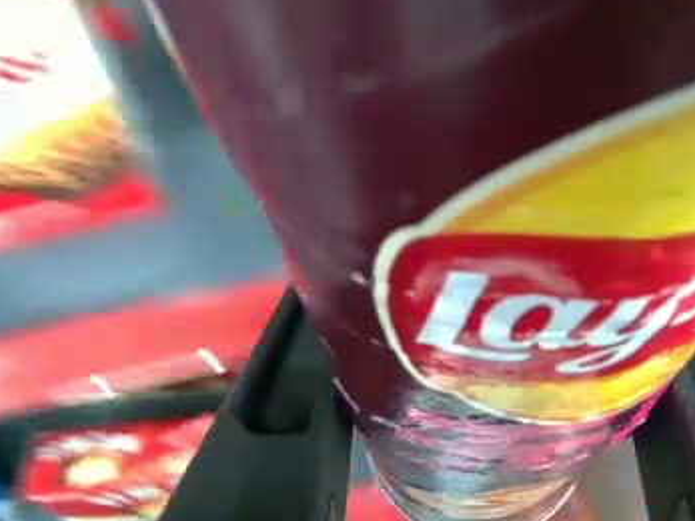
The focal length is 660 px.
The camera sees pixel (95, 269) at a depth of 38 centimeters.
The camera sees pixel (679, 427) at a depth of 8 centimeters.
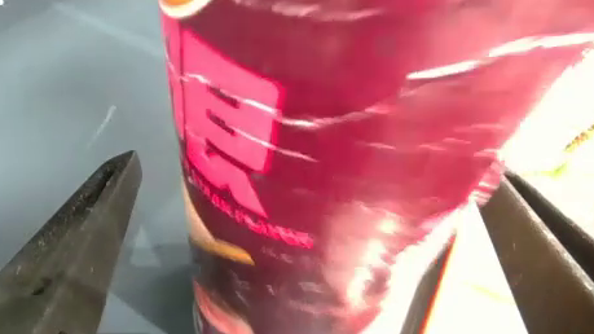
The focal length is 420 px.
The camera sees pixel (429, 319) at a depth of 18 centimeters.
The camera sees pixel (441, 312) at a depth of 19 centimeters.
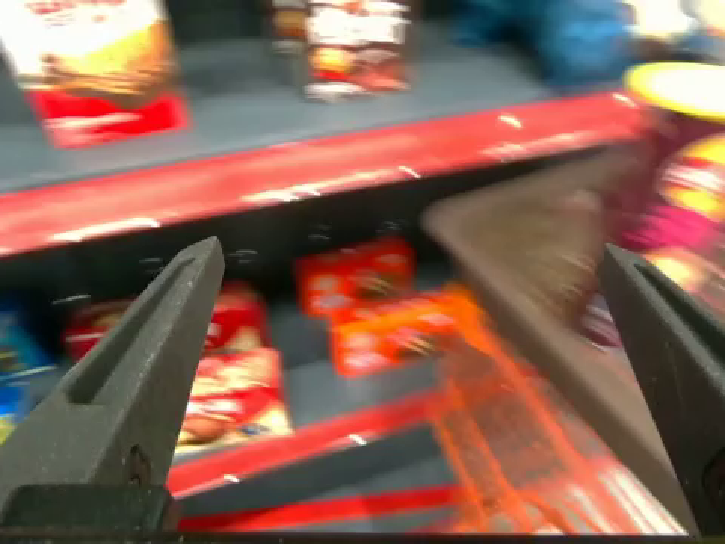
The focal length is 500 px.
The camera sees pixel (509, 212) at a depth of 45 centimeters.
The camera sees pixel (227, 191) at a depth of 39 centimeters.
